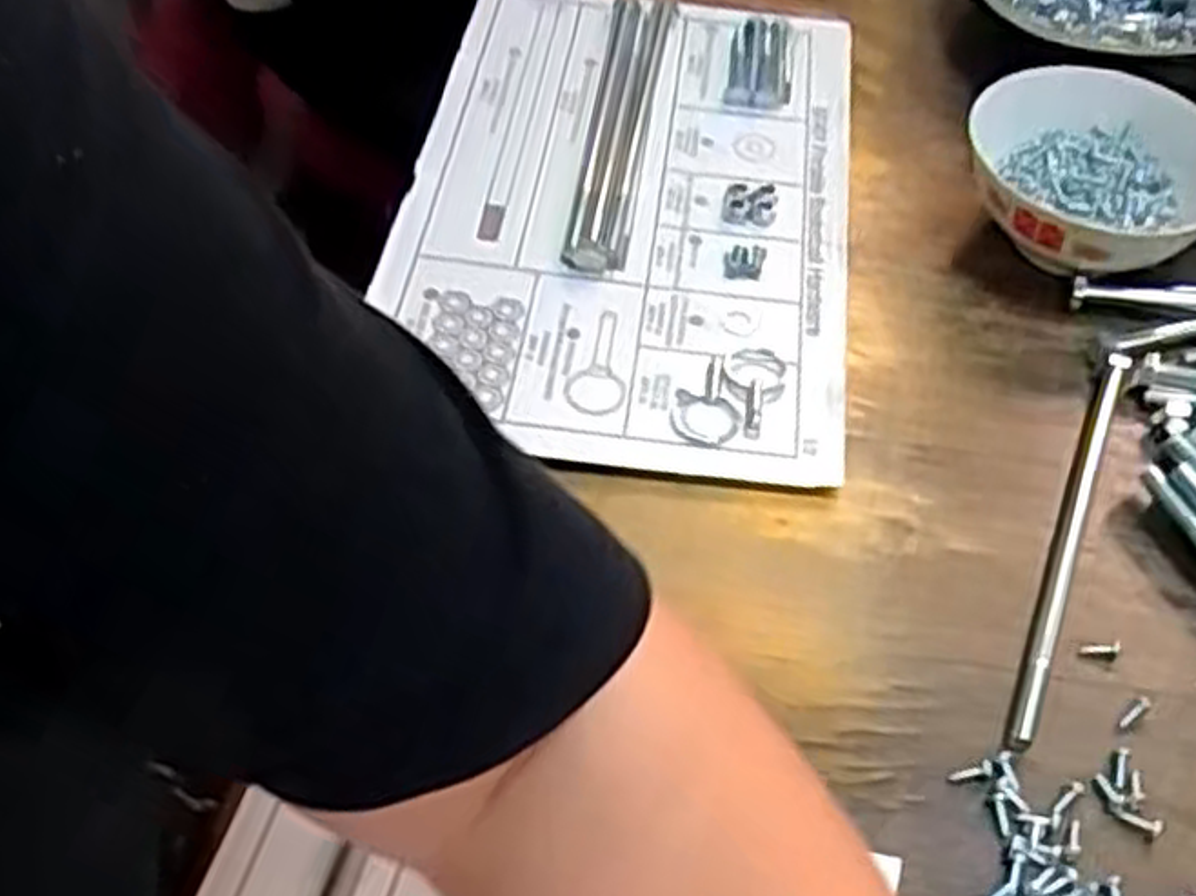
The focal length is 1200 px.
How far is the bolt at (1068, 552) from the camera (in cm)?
50.9
